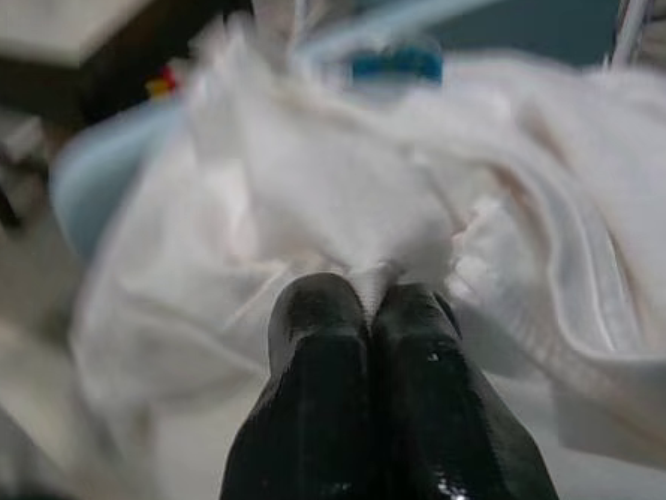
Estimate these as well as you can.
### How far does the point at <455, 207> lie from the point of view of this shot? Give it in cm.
Close to 11 cm.

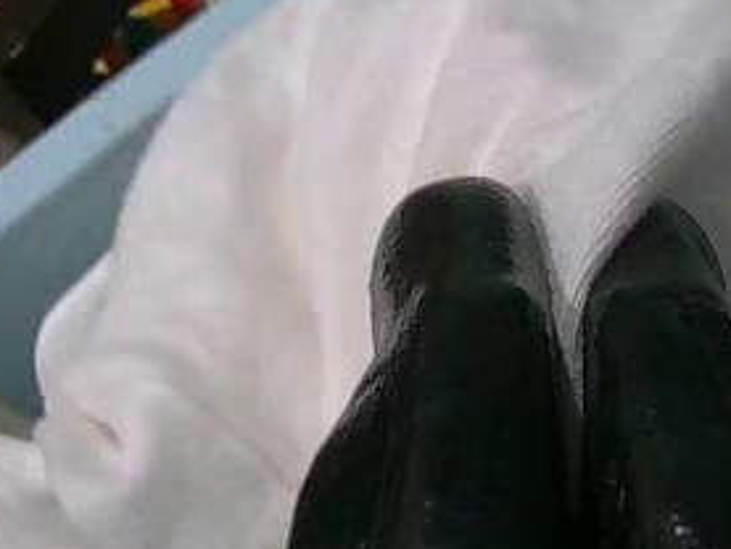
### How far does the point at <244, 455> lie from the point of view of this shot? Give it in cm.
Close to 12 cm.

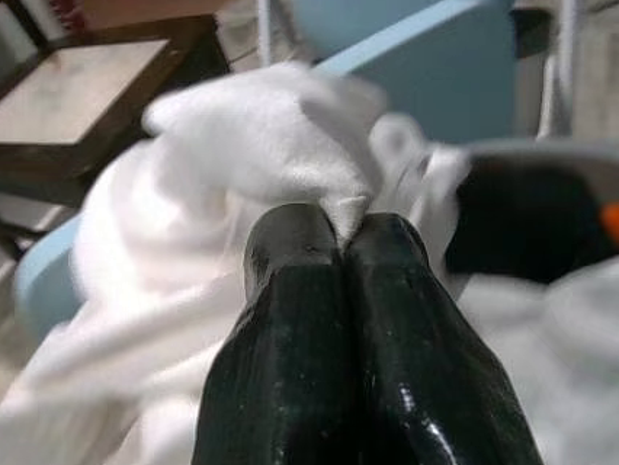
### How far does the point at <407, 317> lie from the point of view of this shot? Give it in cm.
Close to 7 cm.

